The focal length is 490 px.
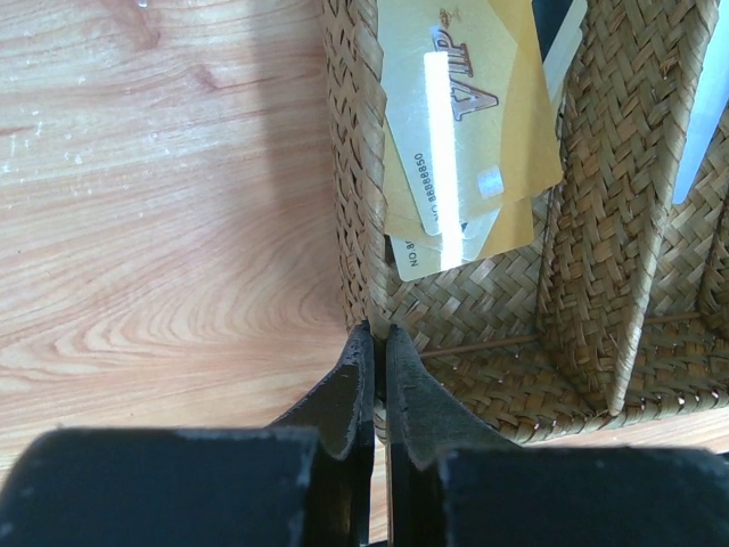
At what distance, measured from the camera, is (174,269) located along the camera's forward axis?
0.19 m

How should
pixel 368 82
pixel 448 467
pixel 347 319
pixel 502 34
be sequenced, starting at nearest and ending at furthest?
pixel 448 467 < pixel 368 82 < pixel 502 34 < pixel 347 319

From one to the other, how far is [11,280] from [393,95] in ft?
0.50

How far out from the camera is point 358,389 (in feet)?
0.31

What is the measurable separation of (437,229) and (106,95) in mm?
117

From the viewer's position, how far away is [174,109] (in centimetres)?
16.6

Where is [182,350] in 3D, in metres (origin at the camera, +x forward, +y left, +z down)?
(0.208, 0.075, 0.032)

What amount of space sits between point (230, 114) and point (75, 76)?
0.05 meters

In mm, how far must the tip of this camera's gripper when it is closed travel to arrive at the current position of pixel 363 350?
32

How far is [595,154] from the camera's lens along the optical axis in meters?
0.16

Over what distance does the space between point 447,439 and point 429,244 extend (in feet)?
0.35

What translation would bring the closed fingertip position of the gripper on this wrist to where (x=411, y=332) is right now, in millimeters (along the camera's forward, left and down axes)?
(48, -13, 5)

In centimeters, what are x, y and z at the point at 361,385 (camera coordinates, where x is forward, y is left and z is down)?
(9.6, 0.0, 2.2)

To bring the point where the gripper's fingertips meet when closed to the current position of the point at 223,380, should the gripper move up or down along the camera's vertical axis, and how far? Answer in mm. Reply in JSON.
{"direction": "down", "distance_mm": 28}

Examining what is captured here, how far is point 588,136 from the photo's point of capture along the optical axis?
6.40 inches

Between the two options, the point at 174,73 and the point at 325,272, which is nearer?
the point at 174,73

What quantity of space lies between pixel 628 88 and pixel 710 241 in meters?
0.10

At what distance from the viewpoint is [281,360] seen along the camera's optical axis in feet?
0.71

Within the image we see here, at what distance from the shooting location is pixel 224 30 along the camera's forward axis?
0.517 feet

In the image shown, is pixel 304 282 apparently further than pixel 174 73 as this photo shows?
Yes

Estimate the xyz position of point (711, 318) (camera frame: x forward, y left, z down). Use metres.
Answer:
(0.202, -0.149, 0.019)

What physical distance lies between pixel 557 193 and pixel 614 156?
29 mm

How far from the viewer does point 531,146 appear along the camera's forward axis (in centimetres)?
16.5

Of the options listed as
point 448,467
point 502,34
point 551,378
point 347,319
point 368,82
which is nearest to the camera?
point 448,467

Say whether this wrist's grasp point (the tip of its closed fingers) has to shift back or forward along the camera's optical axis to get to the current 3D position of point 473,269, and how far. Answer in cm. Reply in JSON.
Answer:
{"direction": "forward", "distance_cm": 4.2}

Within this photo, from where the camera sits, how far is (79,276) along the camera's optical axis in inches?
7.37

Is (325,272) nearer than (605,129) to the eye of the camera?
No
